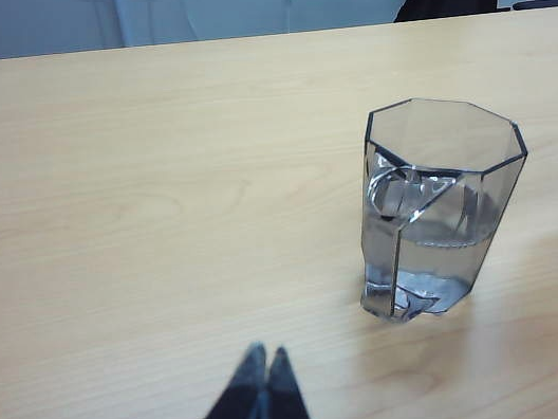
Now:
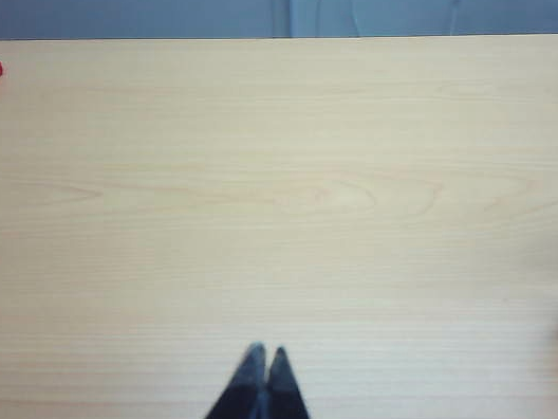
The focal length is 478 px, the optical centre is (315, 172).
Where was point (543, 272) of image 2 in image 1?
[336, 247]
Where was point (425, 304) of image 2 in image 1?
[225, 300]
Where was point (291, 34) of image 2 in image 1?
[122, 43]
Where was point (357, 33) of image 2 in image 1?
[196, 38]
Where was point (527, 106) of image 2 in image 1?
[331, 95]
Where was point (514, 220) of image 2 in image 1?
[313, 203]
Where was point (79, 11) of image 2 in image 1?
out of view
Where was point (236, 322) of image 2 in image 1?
[19, 365]
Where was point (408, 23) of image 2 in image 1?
[246, 25]
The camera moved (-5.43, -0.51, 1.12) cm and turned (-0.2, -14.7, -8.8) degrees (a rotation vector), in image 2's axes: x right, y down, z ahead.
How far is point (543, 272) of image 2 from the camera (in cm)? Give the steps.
Same point in image 1: (336, 247)
Lens distortion: small
Without the rotation = (336, 247) rotated by (0.2, 14.7, 8.8) degrees = (450, 261)
Disparity in x = 450 - 543 = -93 px
Pixels from centre = 450 - 315 = 135 px
Depth = (focal length × move right - pixels from centre × move ahead) / disparity = (478 × (-5.43) - 135 × 1.12) / (-93) = (-2595.54 - 151.2) / (-93) = -2746.74 / (-93) = 29.5 cm
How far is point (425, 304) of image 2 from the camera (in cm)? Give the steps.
Same point in image 1: (225, 300)
Lens distortion: small
Without the rotation = (225, 300) rotated by (0.2, 14.7, 8.8) degrees = (330, 290)
Disparity in x = 330 - 425 = -95 px
Pixels from centre = 330 - 315 = 15 px
Depth = (focal length × move right - pixels from centre × move ahead) / disparity = (478 × (-5.43) - 15 × 1.12) / (-95) = (-2595.54 - 16.8) / (-95) = -2612.34 / (-95) = 27.5 cm
